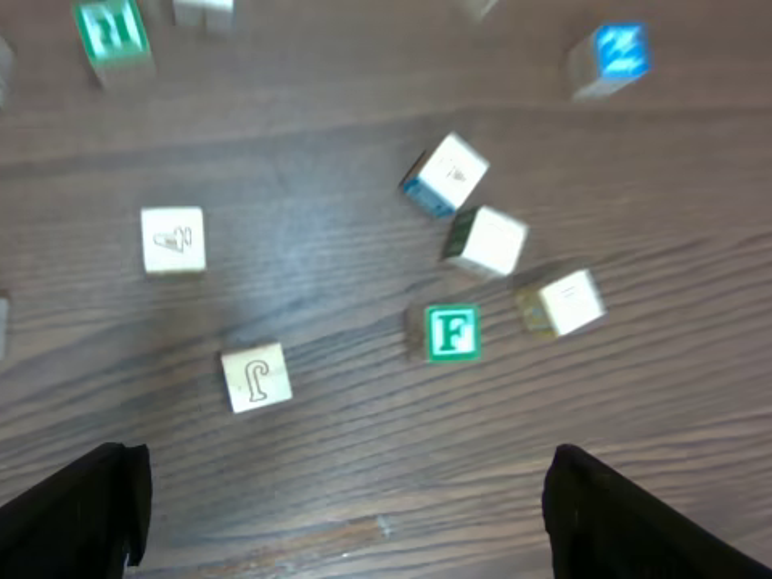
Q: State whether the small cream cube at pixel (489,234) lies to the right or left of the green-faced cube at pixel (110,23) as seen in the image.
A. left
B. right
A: B
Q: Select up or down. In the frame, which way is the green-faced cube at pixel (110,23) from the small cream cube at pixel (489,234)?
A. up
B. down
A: A
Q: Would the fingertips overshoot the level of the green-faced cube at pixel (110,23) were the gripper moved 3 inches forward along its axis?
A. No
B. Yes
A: A
